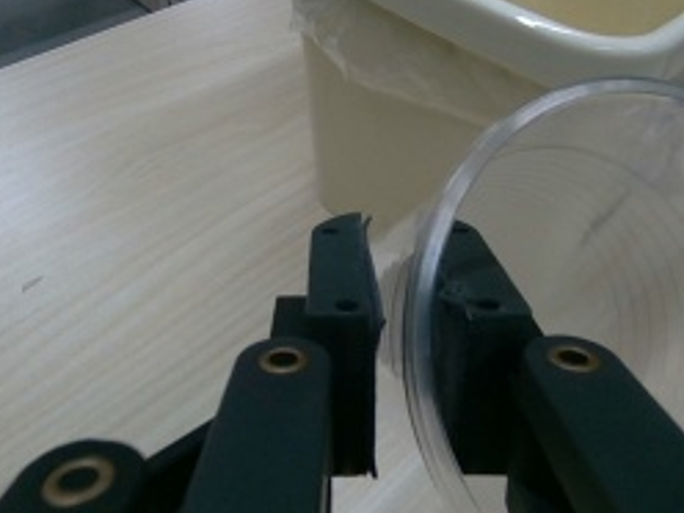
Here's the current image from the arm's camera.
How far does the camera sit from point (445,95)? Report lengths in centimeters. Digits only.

20.9

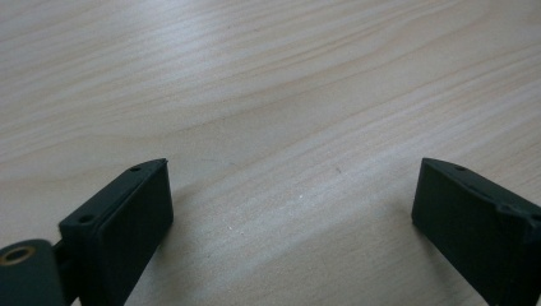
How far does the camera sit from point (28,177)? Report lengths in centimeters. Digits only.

10.6

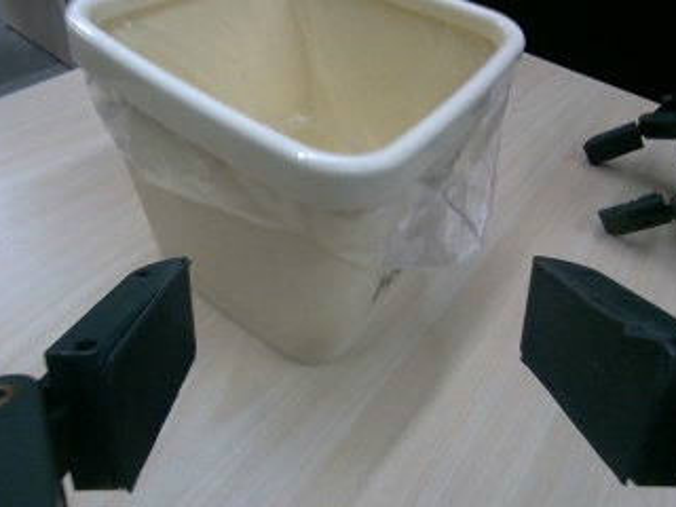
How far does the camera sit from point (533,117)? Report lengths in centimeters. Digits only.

44.5

